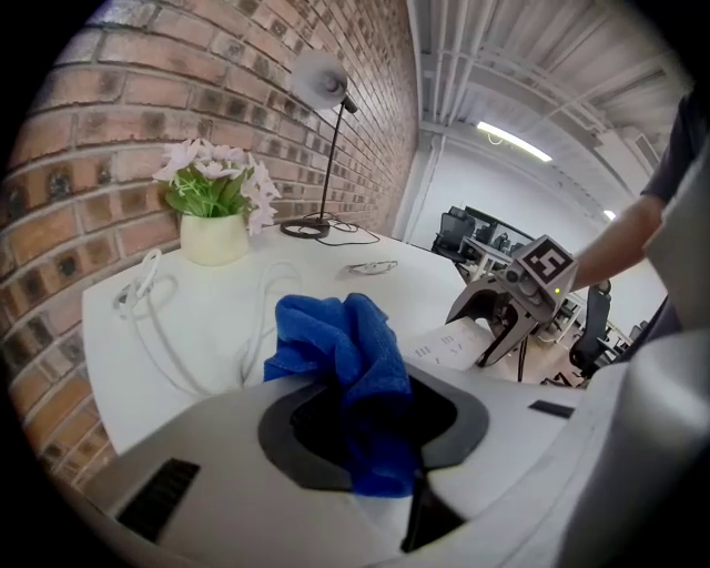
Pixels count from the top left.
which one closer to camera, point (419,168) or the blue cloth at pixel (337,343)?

the blue cloth at pixel (337,343)

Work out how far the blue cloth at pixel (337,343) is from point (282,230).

17.3 inches

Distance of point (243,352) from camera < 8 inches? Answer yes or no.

yes

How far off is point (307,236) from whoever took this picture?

16.9 inches

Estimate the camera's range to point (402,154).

72.3 inches

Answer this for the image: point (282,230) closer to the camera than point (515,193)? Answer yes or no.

yes

